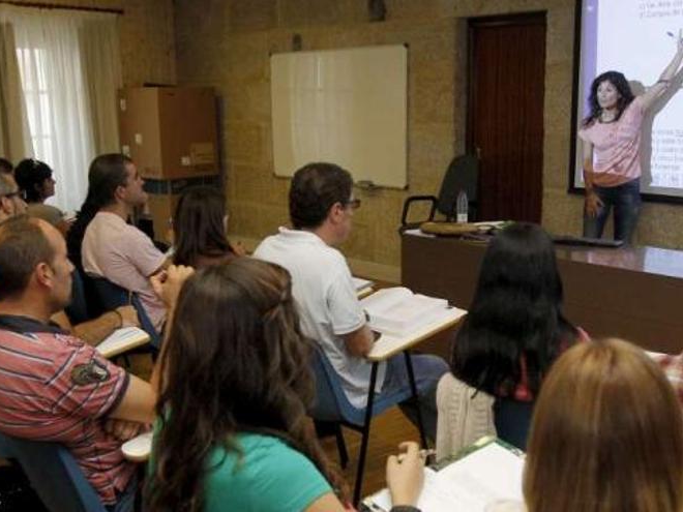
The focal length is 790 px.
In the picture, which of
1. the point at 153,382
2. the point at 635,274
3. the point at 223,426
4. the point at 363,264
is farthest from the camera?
the point at 363,264

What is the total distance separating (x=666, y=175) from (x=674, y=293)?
1950mm

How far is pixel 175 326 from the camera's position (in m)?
1.15

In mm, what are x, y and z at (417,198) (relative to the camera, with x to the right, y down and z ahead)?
(530, -404, 5502)

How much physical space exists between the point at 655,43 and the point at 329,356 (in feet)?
10.3

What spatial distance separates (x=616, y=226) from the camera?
476 centimetres

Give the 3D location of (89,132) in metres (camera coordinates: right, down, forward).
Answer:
(-2.35, -1.15, 7.28)

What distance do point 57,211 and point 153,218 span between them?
3275 millimetres

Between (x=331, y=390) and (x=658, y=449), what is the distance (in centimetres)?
158

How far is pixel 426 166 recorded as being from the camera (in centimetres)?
586

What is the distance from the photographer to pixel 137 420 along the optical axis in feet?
5.87

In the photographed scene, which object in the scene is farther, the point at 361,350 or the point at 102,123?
the point at 102,123

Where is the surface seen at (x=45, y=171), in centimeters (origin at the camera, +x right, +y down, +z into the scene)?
(-167, -48, 441)

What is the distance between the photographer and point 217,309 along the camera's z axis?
3.70 feet

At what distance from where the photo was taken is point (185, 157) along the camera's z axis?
23.9 feet

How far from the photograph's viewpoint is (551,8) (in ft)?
16.2

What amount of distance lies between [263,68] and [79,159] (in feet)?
6.28

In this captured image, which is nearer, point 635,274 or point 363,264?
point 635,274

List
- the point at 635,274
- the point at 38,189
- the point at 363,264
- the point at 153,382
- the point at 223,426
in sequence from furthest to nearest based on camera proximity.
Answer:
the point at 363,264 > the point at 38,189 > the point at 635,274 > the point at 153,382 > the point at 223,426

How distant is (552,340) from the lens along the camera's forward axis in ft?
5.96

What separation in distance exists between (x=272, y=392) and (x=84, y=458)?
83 centimetres

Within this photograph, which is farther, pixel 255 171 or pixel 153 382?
pixel 255 171

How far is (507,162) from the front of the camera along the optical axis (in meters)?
5.61
